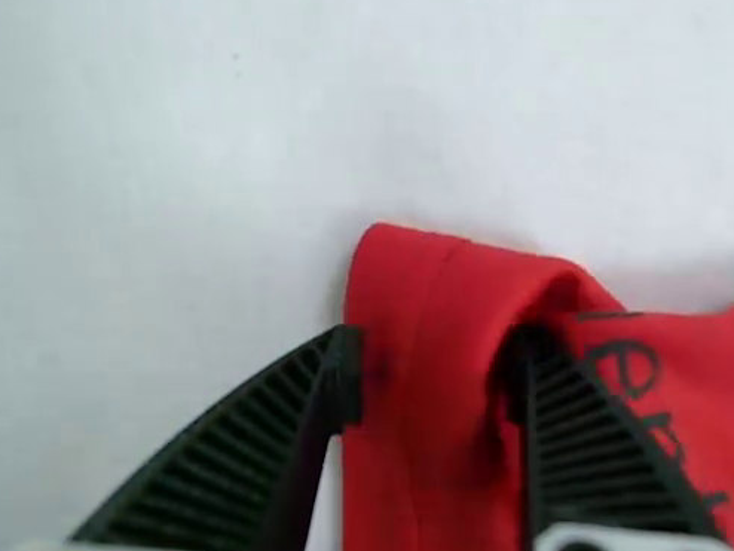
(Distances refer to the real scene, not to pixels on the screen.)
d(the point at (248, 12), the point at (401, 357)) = 7.2 centimeters
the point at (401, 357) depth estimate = 12.6 centimeters
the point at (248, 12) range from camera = 12.8 centimeters
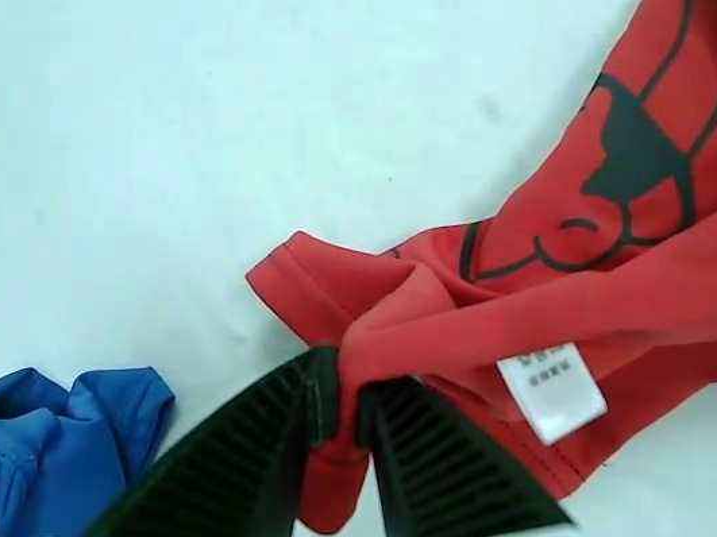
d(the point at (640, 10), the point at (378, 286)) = 12.2 centimeters
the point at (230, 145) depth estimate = 25.7 centimeters
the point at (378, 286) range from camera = 18.5 centimeters
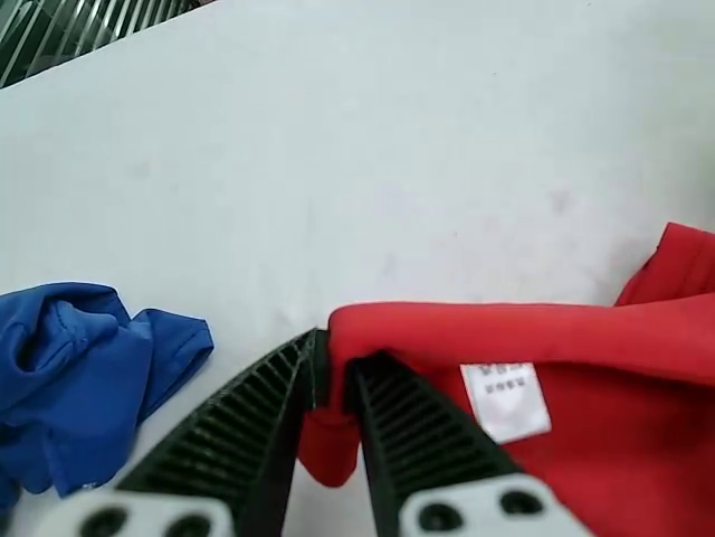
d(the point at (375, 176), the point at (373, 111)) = 4.6 centimeters
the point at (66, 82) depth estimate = 41.8 centimeters
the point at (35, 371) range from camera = 18.3 centimeters
